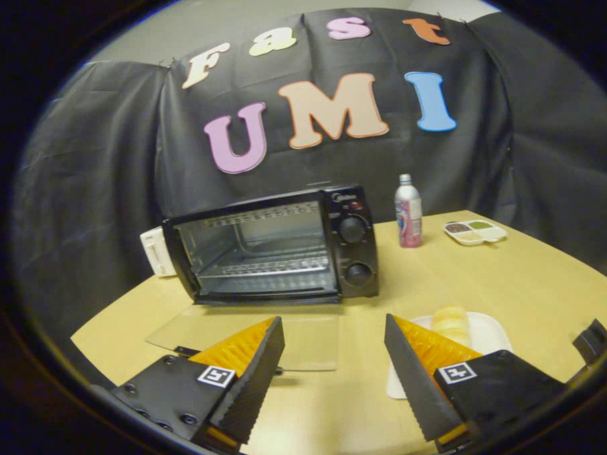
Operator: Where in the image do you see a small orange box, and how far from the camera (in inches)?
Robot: not in frame
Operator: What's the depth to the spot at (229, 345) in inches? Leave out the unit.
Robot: 3.9
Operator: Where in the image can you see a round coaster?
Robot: not in the image
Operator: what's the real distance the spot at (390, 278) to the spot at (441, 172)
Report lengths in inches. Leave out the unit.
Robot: 21.4
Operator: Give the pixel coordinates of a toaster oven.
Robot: (279, 248)
